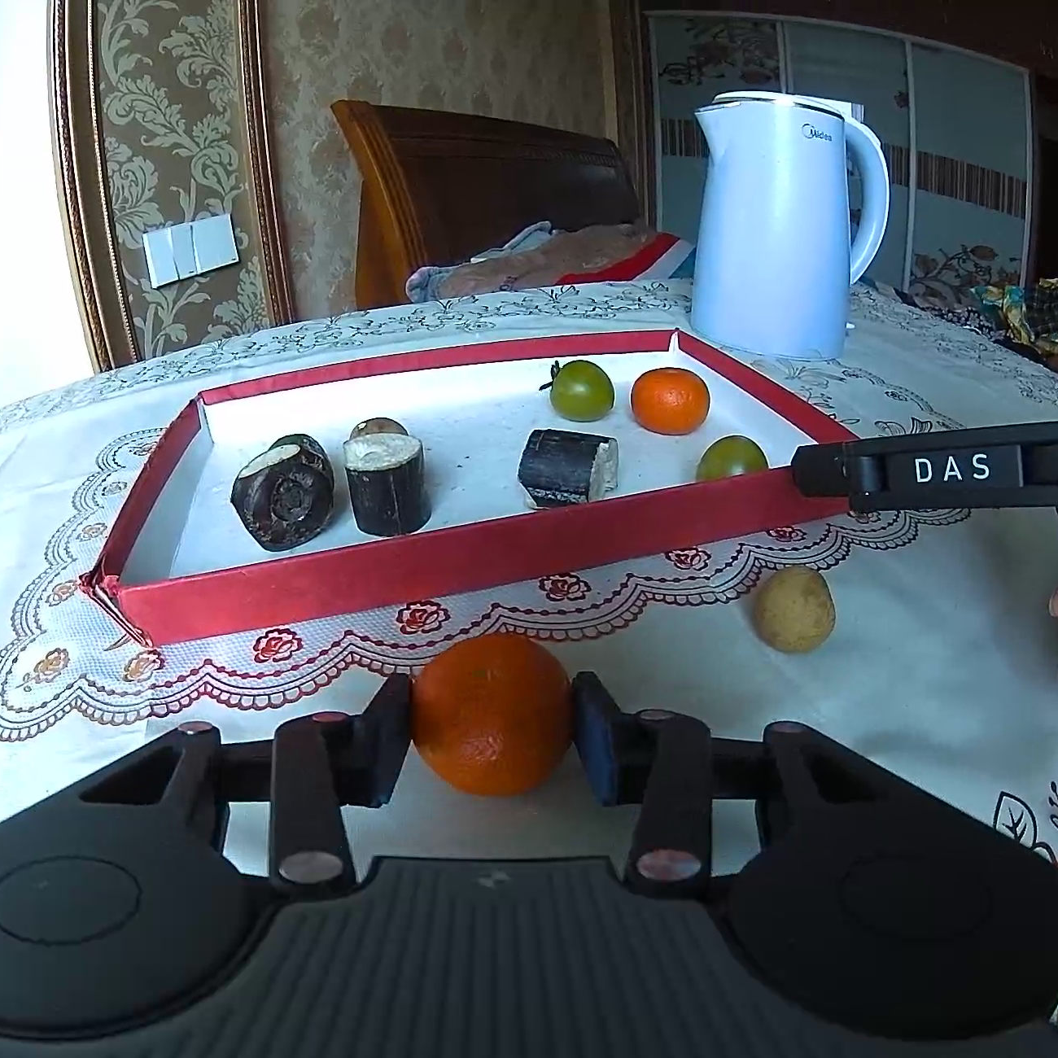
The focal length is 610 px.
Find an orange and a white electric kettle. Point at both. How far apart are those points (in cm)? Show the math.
Orange: at (491, 703), depth: about 13.0 cm
White electric kettle: at (776, 269), depth: about 42.6 cm
Gap across the image: about 34.8 cm
Depth gap = 42.6 - 13.0 = 29.6 cm
Total distance = sqrt(gap across the image^2 + depth gap^2) = sqrt(34.8^2 + 29.6^2) = 45.7 cm
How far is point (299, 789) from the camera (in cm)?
7.6
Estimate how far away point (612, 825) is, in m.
0.14
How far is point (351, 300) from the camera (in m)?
1.23
